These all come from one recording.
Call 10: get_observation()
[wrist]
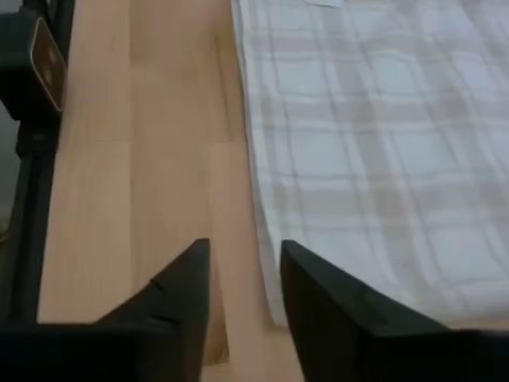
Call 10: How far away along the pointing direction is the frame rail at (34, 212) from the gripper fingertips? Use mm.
80 millimeters
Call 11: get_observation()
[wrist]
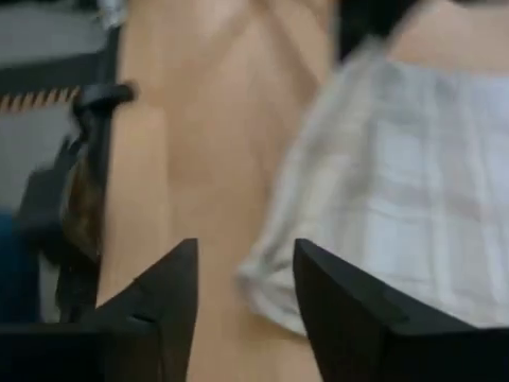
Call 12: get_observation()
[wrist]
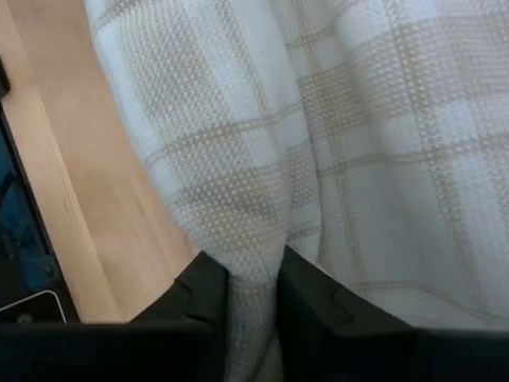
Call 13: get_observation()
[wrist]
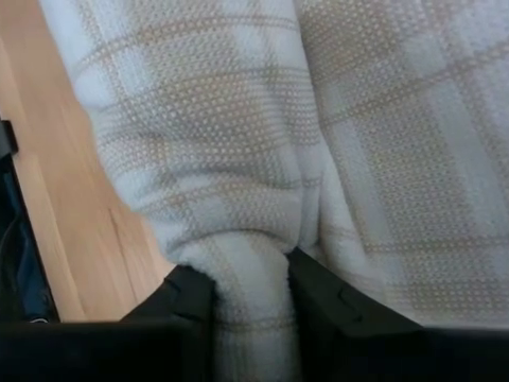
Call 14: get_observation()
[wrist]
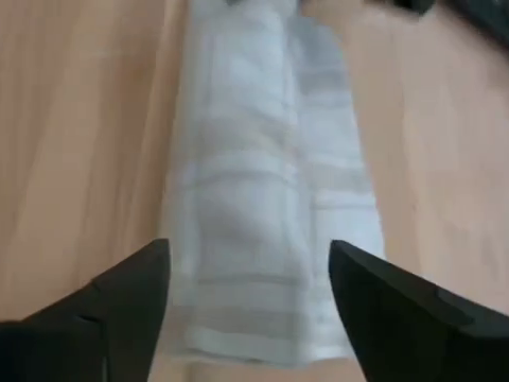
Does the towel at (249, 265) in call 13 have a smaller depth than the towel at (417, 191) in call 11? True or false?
True
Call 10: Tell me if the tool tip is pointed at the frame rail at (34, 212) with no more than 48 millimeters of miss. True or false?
False
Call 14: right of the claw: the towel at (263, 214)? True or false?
True
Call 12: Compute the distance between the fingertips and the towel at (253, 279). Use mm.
27 millimeters
